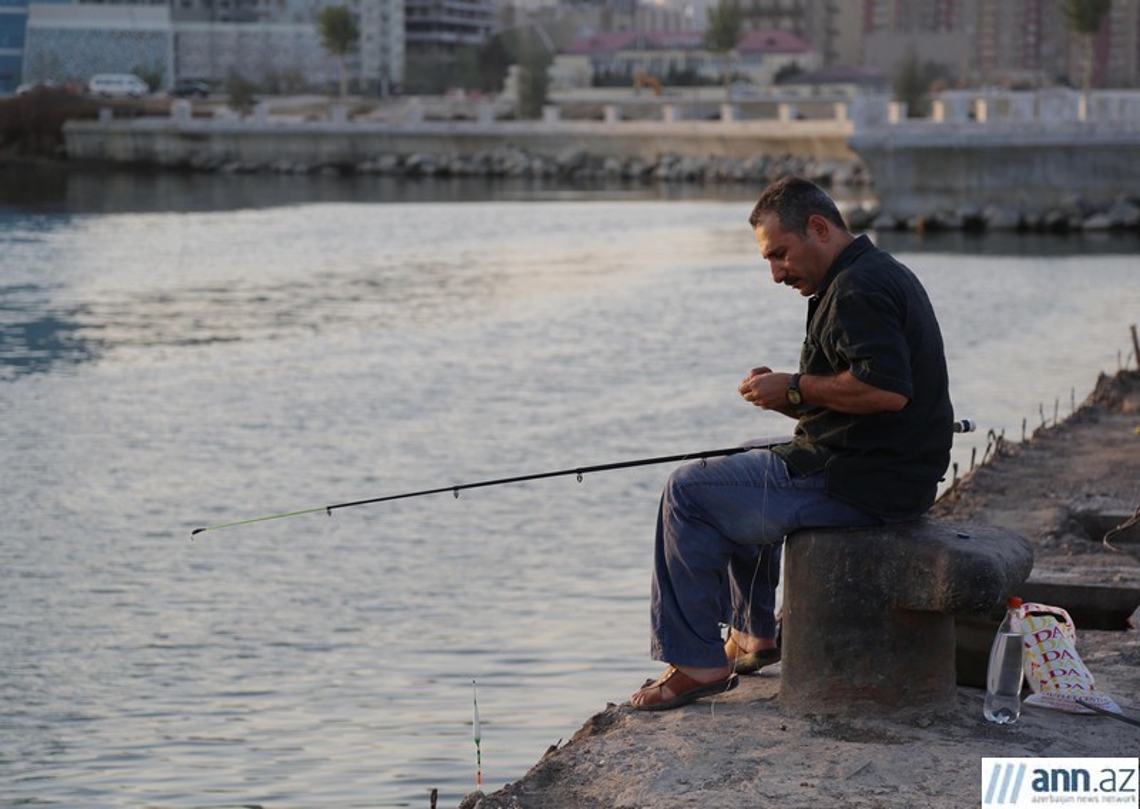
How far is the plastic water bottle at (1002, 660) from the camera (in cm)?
598.8
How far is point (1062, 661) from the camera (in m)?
6.109
